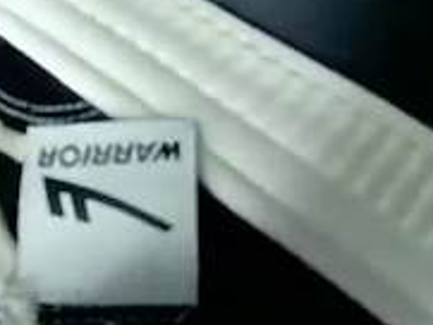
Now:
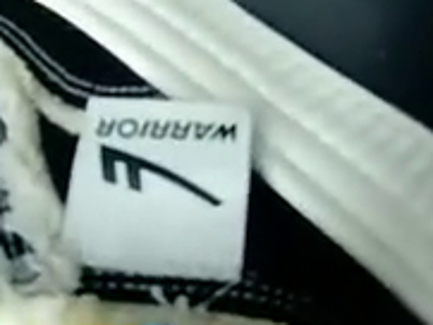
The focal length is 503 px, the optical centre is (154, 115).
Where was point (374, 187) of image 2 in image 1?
[331, 193]
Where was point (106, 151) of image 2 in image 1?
[50, 183]
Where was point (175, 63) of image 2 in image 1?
[109, 68]
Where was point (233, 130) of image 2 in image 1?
[176, 148]
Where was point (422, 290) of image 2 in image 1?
[387, 301]
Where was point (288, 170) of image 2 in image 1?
[236, 181]
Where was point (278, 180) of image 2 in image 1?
[227, 193]
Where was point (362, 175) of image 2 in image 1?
[317, 181]
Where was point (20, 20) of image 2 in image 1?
out of view
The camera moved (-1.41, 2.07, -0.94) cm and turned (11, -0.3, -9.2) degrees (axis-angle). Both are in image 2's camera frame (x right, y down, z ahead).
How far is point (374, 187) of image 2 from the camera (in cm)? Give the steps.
In image 1: (331, 193)
Lens distortion: too large to triangulate
Depth by eye ≈ 8.9 cm
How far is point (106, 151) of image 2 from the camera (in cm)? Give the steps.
In image 1: (50, 183)
Lens distortion: small
Without the rotation = (50, 183) rotated by (-11, 0.3, 9.2) degrees = (30, 266)
Parallax in y = 266 − 151 = 115 px
Pixels from centre = 266 − 115 = 151 px
Depth = (focal length × move down − pixels from centre × move ahead) ÷ parallax = (503 × 2.07 − 151 × (-0.94)) ÷ 115 = (1041.21 − (-141.94)) ÷ 115 = 1183.15 ÷ 115 = 10.3 cm
